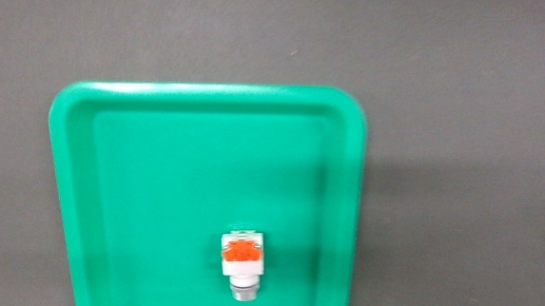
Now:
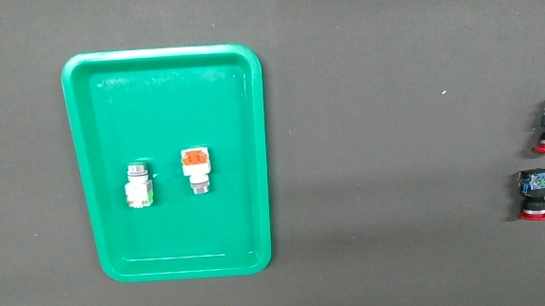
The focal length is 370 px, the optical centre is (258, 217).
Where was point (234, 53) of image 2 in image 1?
[326, 103]
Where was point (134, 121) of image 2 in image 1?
[156, 184]
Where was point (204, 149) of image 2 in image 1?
[258, 238]
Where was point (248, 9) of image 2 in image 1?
[353, 32]
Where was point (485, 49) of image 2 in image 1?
out of view
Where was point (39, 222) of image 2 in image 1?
out of view
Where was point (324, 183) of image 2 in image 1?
[427, 296]
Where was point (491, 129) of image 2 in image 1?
out of view
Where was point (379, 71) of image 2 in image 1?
[540, 144]
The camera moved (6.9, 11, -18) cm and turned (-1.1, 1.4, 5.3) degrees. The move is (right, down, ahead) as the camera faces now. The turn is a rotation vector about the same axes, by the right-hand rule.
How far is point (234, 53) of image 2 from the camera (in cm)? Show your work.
Match in image 1: (326, 103)
Lens distortion: small
With the camera's turn undone = (326, 103) rotated by (1.1, -1.4, -5.3) degrees = (306, 90)
Disparity in x = 306 - 234 = 72 px
Pixels from centre = 306 - 258 = 48 px
Depth = (focal length * move right - pixels from centre * move ahead) / disparity = (370 * 6.9 - 48 * (-18)) / 72 = (2553 - (-864)) / 72 = 3417 / 72 = 47.5 cm
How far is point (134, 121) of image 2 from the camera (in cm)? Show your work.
Match in image 1: (156, 184)
Lens distortion: small
With the camera's turn undone = (156, 184) rotated by (1.1, -1.4, -5.3) degrees = (143, 187)
Disparity in y = 187 - 121 = 66 px
Pixels from centre = 187 - 217 = -30 px
Depth = (focal length * move down - pixels from centre * move ahead) / disparity = (370 * 11 - (-30) * (-18)) / 66 = (4070 - 540) / 66 = 3530 / 66 = 53.5 cm
